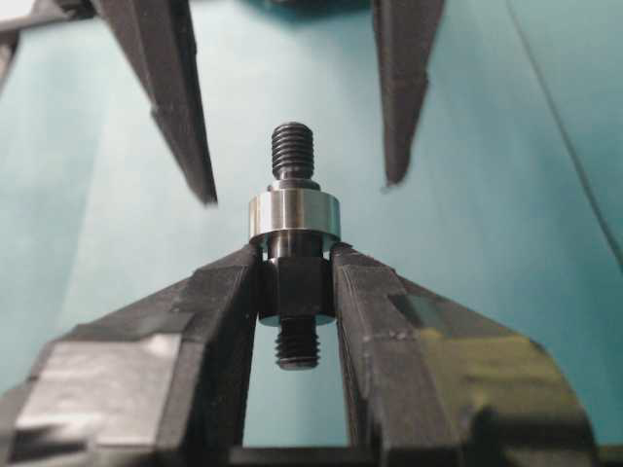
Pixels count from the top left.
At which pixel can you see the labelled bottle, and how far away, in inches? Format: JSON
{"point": null, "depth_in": null}
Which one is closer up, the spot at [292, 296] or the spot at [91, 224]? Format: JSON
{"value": "spot at [292, 296]"}
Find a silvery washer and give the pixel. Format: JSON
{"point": [294, 216]}
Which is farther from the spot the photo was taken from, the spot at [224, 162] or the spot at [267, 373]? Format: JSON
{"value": "spot at [224, 162]"}
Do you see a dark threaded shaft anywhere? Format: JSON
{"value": true}
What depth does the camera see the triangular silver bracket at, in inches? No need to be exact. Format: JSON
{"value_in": null}
